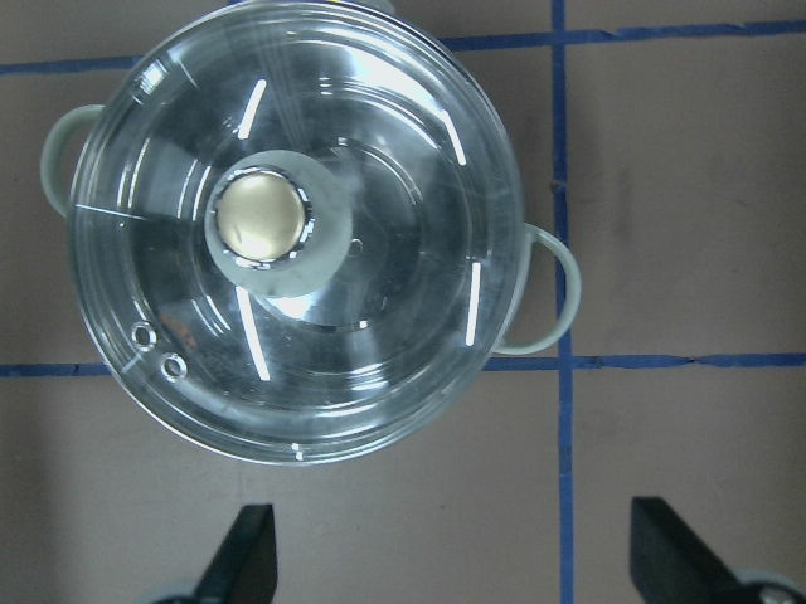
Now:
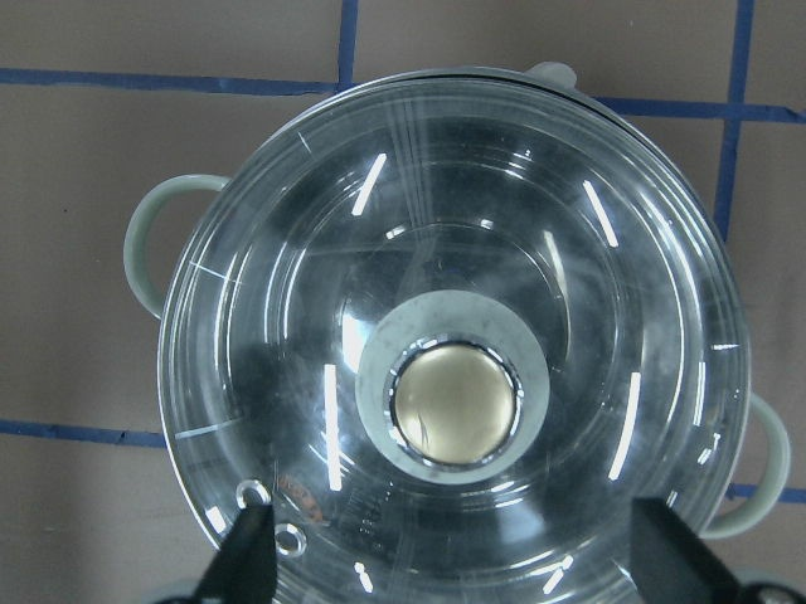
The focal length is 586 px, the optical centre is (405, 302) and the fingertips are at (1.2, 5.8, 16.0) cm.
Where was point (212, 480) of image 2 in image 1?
[113, 327]
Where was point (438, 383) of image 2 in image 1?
[248, 198]
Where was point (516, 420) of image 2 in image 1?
[309, 229]
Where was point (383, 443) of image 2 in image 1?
[217, 254]
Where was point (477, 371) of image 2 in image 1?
[277, 190]
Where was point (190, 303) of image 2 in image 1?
[93, 192]
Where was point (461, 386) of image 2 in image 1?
[264, 201]
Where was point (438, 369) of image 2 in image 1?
[248, 188]
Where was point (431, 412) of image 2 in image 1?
[242, 220]
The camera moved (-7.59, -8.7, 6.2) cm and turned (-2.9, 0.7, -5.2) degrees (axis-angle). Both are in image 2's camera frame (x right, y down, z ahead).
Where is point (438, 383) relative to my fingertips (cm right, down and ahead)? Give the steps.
Same point in image 1: (248, 198)
Lens distortion: small
Without the rotation = (248, 198) rotated by (2.9, -0.7, 5.2) degrees = (250, 152)
Disparity in y = 152 - 383 = -231 px
Pixels from centre = 152 - 302 = -150 px
Depth = (focal length × move down - pixels from centre × move ahead) / disparity = (586 × (-8.7) - (-150) × 6.2) / (-231) = (-5098.2 - (-930)) / (-231) = -4168.2 / (-231) = 18.0 cm
Right of the camera = (x - centre x) × depth / focal length = (438 - 405) × 18.0 / 586 = 1.0 cm
Down from the camera = (y - centre y) × depth / focal length = (383 - 302) × 18.0 / 586 = 2.5 cm
From the fingertips = (right, down, depth) - fingertips = (1.0, 2.5, 18.0) - (1.2, 5.8, 16.0) = (-0.2, -3.3, 2.0) cm
Between the fingers? no
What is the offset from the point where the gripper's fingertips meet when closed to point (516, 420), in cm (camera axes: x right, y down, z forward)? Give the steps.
Same point in image 1: (309, 229)
Lens distortion: small
Without the rotation = (309, 229) rotated by (2.9, -0.7, 5.2) degrees = (309, 190)
Disparity in y = 190 - 420 = -230 px
Pixels from centre = 190 - 302 = -112 px
Depth = (focal length × move down - pixels from centre × move ahead) / disparity = (586 × (-8.7) - (-112) × 6.2) / (-230) = (-5098.2 - (-694.4)) / (-230) = -4403.8 / (-230) = 19.1 cm
Right of the camera = (x - centre x) × depth / focal length = (516 - 405) × 19.1 / 586 = 3.6 cm
Down from the camera = (y - centre y) × depth / focal length = (420 - 302) × 19.1 / 586 = 3.8 cm
From the fingertips = (right, down, depth) - fingertips = (3.6, 3.8, 19.1) - (1.2, 5.8, 16.0) = (2.4, -2.0, 3.1) cm
Between the fingers? no
